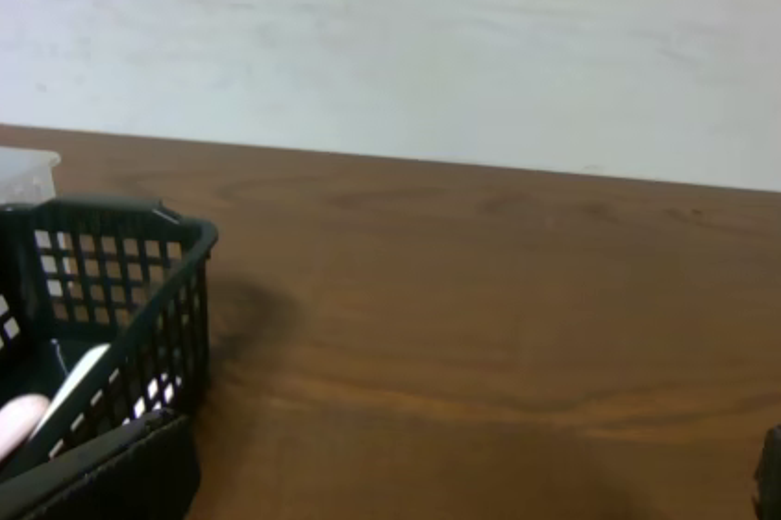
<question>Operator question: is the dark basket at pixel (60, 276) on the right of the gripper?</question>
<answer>No.</answer>
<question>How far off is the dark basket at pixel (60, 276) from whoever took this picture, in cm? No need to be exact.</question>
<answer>Somewhere near 33 centimeters.</answer>
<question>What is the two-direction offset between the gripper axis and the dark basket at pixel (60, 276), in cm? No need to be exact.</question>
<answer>You'd move 23 centimeters left and 8 centimeters down.</answer>
